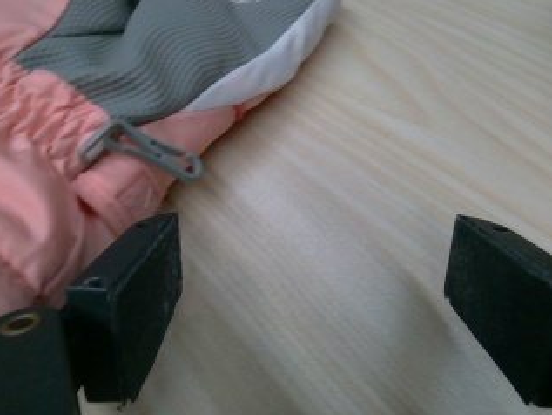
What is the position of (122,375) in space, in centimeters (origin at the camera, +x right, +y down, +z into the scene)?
(-2.5, 2.8, 6.3)

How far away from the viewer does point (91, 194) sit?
0.092m

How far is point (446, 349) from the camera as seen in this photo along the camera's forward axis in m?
0.104

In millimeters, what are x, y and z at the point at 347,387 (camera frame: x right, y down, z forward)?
(19, 48, 100)

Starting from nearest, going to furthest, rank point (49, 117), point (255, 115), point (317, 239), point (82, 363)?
1. point (82, 363)
2. point (49, 117)
3. point (317, 239)
4. point (255, 115)

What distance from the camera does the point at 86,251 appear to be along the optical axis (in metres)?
0.081

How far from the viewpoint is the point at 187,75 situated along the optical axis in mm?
116

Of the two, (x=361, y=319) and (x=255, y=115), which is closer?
(x=361, y=319)

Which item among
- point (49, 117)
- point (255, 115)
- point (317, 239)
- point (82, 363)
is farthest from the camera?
point (255, 115)

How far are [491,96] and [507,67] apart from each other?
0.070 ft

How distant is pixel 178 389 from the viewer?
0.326 feet

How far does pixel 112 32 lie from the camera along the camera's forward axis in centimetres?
12.1

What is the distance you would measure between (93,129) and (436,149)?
4.48 inches

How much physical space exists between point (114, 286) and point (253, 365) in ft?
0.183

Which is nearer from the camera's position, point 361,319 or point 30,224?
point 30,224

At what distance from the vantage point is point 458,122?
0.145 m

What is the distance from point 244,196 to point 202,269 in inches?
1.13

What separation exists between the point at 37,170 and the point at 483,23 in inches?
7.57

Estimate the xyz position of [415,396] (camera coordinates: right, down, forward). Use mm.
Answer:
(36, 49, 98)

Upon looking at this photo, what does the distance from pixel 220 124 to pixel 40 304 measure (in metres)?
0.076

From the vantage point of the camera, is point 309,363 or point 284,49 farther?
point 284,49

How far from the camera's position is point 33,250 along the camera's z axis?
79 mm

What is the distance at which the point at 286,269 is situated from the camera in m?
0.116
